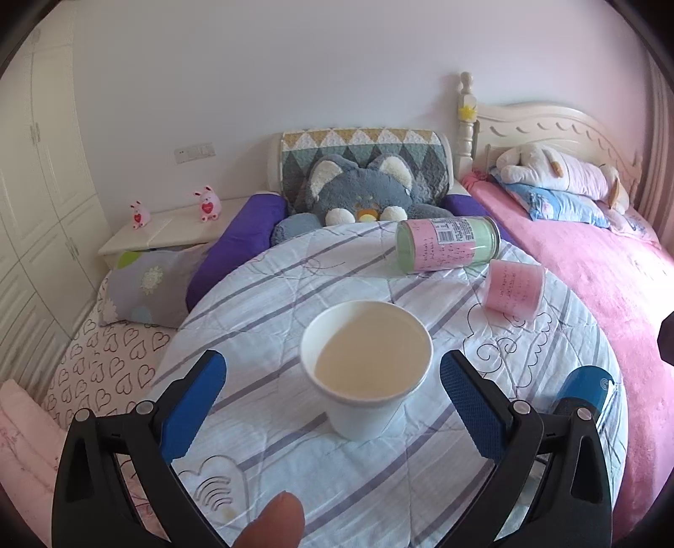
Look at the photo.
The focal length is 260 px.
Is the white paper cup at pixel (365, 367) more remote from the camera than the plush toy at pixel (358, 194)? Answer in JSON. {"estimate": false}
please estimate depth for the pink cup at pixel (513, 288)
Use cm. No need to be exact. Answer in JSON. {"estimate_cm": 23}
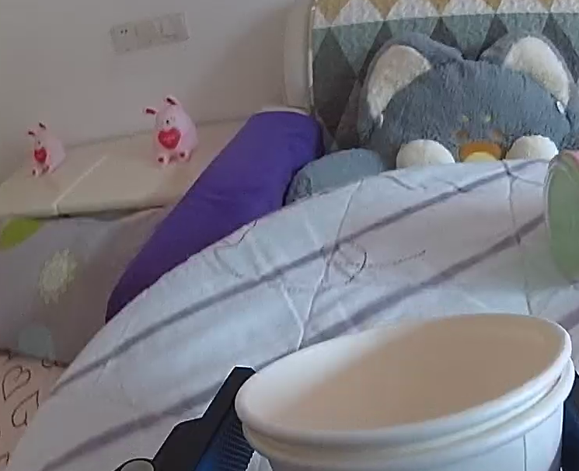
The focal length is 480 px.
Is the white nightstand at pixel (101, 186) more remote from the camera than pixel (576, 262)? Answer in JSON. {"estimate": true}
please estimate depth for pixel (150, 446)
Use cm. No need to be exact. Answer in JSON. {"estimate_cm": 19}
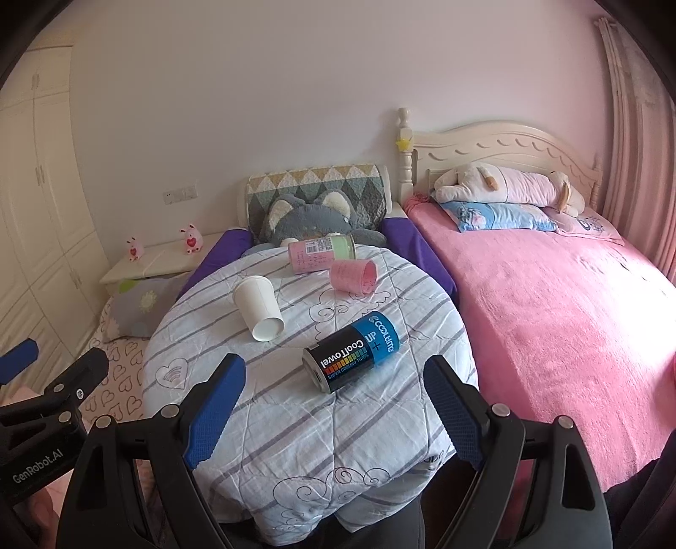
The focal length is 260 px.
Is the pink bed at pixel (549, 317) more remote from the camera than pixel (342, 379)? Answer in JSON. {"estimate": true}
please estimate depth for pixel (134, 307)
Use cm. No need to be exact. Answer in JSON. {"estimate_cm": 103}
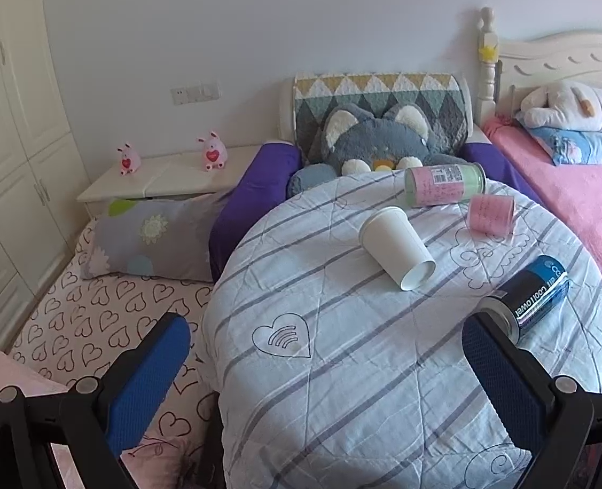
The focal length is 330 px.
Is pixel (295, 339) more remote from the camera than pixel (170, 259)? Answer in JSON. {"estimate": false}
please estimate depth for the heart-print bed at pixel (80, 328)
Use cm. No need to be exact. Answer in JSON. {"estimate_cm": 97}
